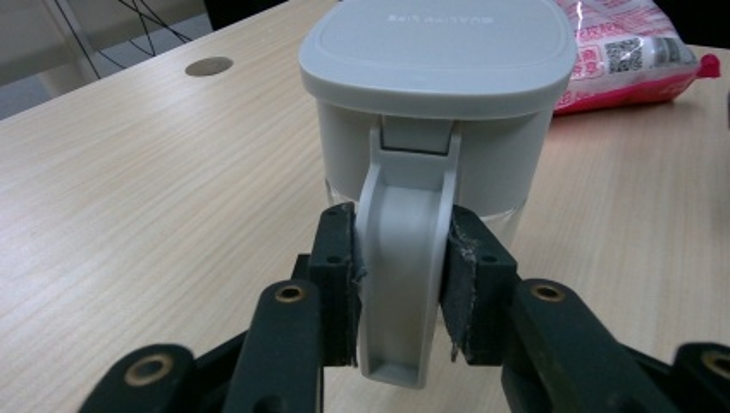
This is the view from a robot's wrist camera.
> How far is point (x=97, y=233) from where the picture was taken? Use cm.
21.7 centimeters
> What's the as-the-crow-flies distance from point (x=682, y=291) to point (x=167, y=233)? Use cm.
26.4 centimeters
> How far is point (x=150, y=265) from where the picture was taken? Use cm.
19.7 centimeters
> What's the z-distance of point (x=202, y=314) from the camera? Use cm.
17.5 centimeters
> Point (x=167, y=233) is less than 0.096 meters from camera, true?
no
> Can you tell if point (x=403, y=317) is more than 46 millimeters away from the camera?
yes
